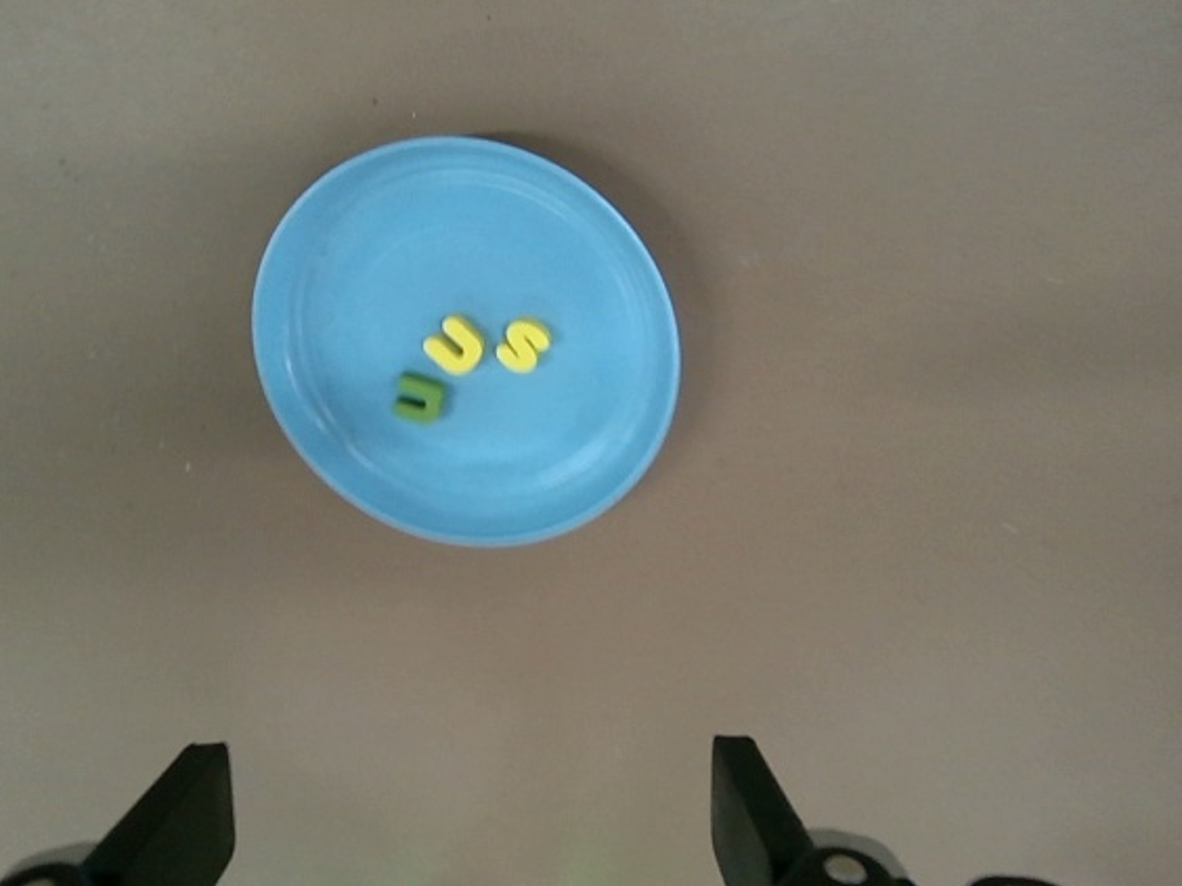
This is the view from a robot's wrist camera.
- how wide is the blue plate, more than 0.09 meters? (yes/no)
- yes
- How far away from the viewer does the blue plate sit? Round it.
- 0.36 meters
